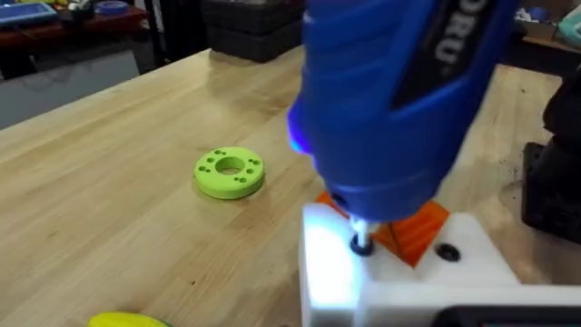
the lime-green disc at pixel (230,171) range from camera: 44.8 centimeters
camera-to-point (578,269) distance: 35.5 centimeters
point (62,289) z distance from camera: 30.7 centimeters
